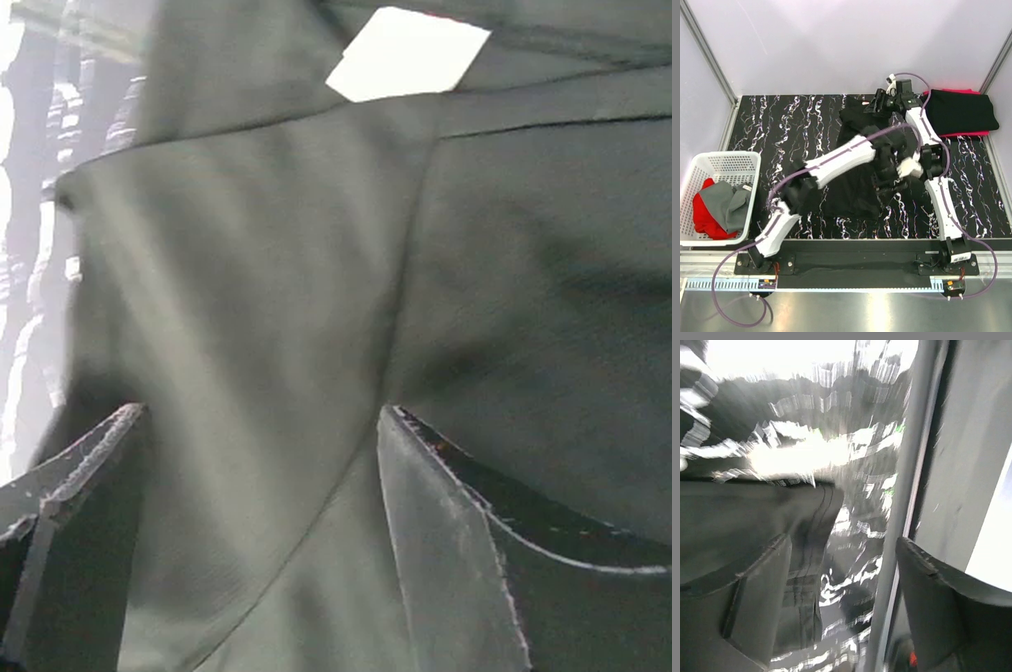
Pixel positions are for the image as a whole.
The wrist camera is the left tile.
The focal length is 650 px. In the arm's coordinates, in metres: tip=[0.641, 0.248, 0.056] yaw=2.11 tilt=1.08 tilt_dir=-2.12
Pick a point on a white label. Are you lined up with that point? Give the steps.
White label: at (405, 57)
Spot straight below the gripper: (349, 407)
Error right in the image ≈ 0.021 m
Error up in the image ≈ 0.089 m
Image right, in the arm's axes = (cos(yaw), sin(yaw)) = (cos(2.11), sin(2.11)) = (-0.513, 0.858)
Image up, in the arm's axes = (-sin(yaw), cos(yaw)) = (-0.858, -0.513)
Move = error right × image right + error up × image up = 0.021 × (-0.513, 0.858) + 0.089 × (-0.858, -0.513) = (-0.087, -0.028) m
Goal = tip + move = (0.641, 0.248) + (-0.087, -0.028) = (0.554, 0.220) m
Length of the move = √((-0.087)² + (-0.028)²) = 0.091 m
Lined up (within 0.02 m)? 0.091 ≥ 0.02, so no
